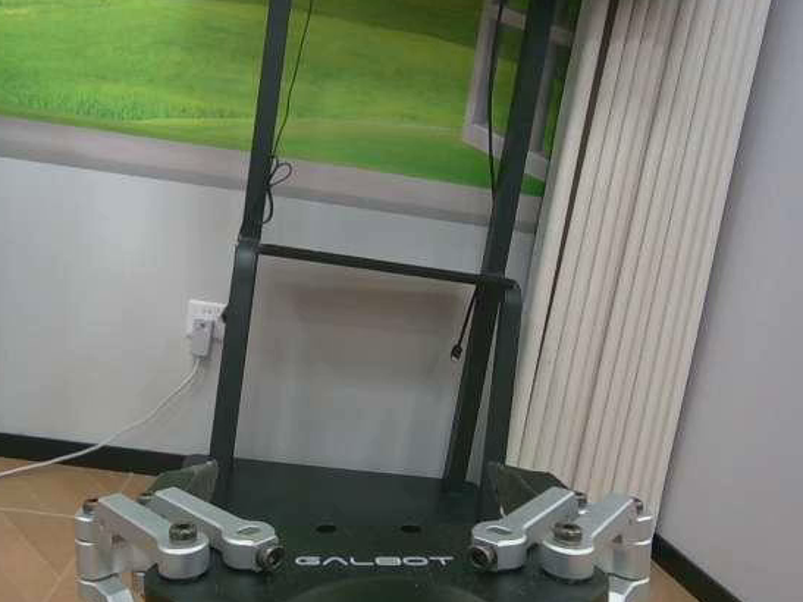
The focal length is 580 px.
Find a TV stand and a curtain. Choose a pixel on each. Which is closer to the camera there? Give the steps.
TV stand: at (370, 262), depth ≈ 100.9 cm
Curtain: at (627, 266), depth ≈ 119.4 cm
Comparison: 100.9 < 119.4
Closer to the camera: TV stand
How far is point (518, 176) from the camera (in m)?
1.173
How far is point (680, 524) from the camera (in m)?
1.255
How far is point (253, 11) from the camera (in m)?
1.211
